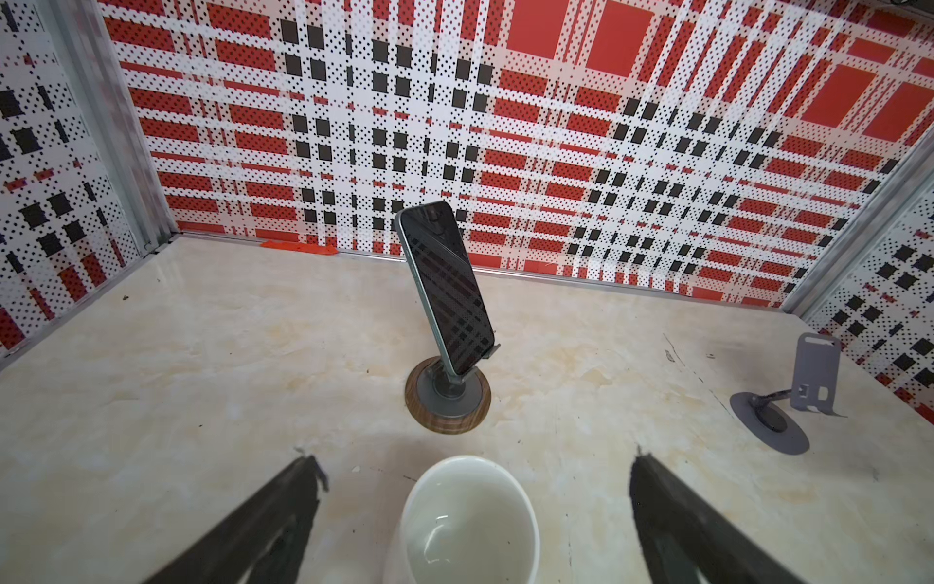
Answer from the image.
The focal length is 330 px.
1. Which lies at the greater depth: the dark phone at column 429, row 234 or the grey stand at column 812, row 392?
The farther one is the grey stand.
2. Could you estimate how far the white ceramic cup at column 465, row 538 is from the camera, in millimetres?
Somewhere near 248 mm.
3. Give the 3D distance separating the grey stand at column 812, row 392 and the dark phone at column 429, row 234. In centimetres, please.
Around 45.3 cm.
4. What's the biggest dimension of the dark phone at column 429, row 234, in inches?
It comes to about 5.7 in.
